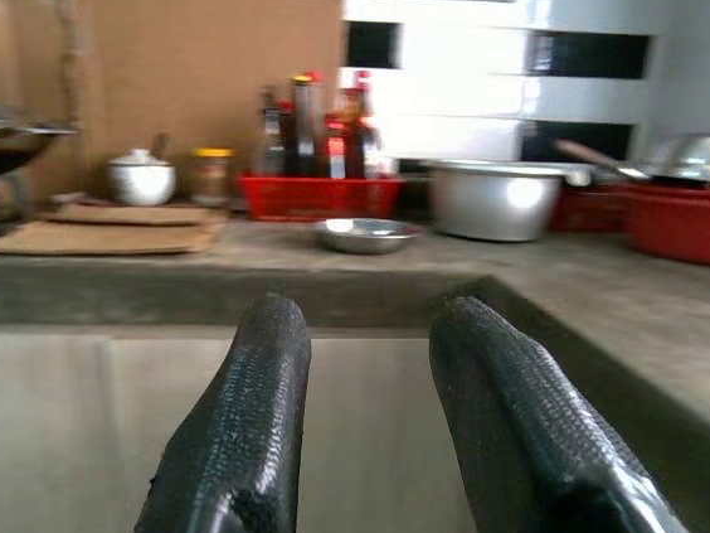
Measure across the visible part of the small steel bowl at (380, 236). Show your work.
Real size ≈ 14.2 cm
Edges: (317, 236), (417, 236)
Size in pixels = 417 - 317 = 100 px
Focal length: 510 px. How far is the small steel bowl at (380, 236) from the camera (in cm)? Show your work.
Distance from the camera = focal length * real size / size in pixels = 510 * 14.2 / 100 = 72.4 cm
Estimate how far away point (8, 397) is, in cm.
66.7
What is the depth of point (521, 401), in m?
0.066
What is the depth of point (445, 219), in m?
0.887
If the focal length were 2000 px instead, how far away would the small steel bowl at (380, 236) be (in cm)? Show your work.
Distance from the camera = focal length * real size / size in pixels = 2000 * 14.2 / 100 = 284.0 cm
